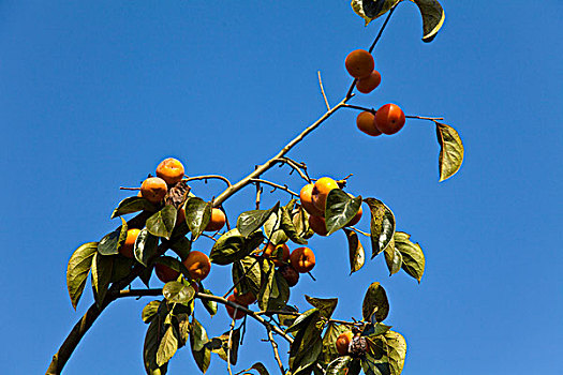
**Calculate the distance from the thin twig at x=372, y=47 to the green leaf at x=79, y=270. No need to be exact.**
Around 0.7 meters, point to point.

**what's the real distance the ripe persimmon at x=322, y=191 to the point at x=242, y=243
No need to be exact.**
I get 0.2 meters.

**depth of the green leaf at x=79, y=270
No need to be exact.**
1.6 meters, roughly.

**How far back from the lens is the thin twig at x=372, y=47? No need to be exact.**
Around 1.7 meters.

